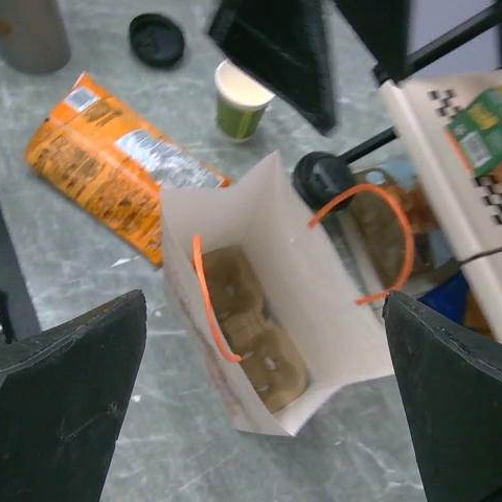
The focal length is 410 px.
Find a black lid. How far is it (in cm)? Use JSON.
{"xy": [155, 37], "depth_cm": 68.8}
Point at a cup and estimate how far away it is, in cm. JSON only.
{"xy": [244, 99], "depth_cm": 57.3}
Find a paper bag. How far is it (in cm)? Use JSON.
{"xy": [257, 217], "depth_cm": 44.1}
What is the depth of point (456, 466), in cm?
8.9
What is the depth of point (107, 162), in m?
0.564
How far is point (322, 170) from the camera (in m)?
0.551
